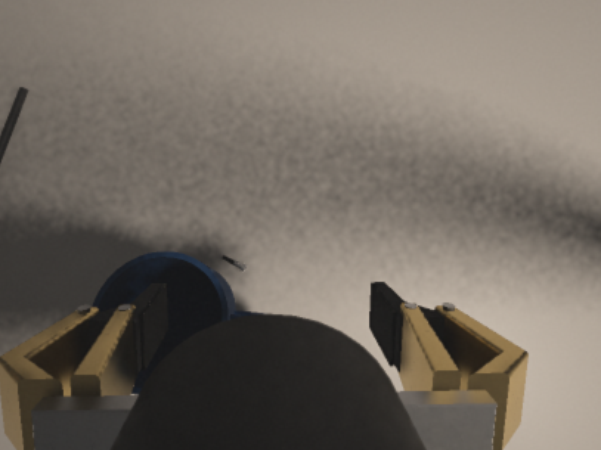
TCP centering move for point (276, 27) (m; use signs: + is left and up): [-0.01, 0.19]
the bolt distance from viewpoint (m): 0.27
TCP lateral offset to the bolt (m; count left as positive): 0.03
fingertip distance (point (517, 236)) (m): 0.24
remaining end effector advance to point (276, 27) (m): 0.20
